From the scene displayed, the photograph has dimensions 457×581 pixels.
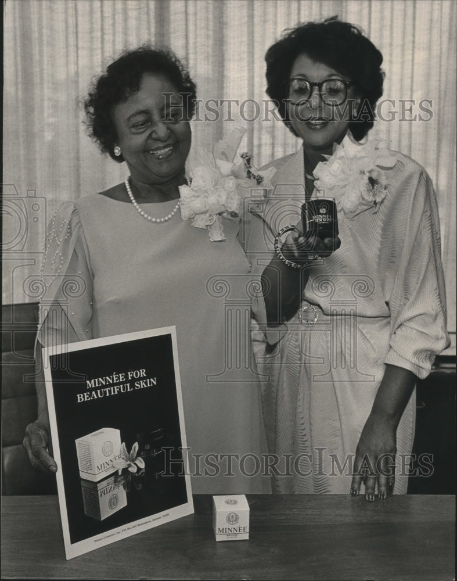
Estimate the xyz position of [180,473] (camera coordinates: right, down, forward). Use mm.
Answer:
(-85, 326, 1028)

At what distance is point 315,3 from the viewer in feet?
4.44

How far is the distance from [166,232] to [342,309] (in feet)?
1.50

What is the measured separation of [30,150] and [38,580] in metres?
0.94

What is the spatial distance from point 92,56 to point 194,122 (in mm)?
284

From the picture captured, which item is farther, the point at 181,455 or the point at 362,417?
the point at 362,417

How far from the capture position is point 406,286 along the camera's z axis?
4.41ft

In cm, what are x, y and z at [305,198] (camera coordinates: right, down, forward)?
(18, -22, 138)

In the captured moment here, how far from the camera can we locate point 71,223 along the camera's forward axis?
4.34 ft

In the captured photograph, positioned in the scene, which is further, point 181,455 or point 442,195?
point 442,195

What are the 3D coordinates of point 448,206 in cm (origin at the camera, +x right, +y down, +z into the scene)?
(54, -20, 141)

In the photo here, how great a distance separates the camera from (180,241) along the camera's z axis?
4.48 feet

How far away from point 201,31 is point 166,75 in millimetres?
139

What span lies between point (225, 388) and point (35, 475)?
21.7 inches

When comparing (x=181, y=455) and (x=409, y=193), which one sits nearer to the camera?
(x=181, y=455)

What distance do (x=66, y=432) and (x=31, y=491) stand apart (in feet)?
2.20

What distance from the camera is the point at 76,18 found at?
1350 millimetres

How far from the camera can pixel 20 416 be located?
1344 mm

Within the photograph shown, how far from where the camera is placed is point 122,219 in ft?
4.44

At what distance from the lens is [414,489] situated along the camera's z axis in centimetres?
147

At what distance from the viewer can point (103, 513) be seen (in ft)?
3.12
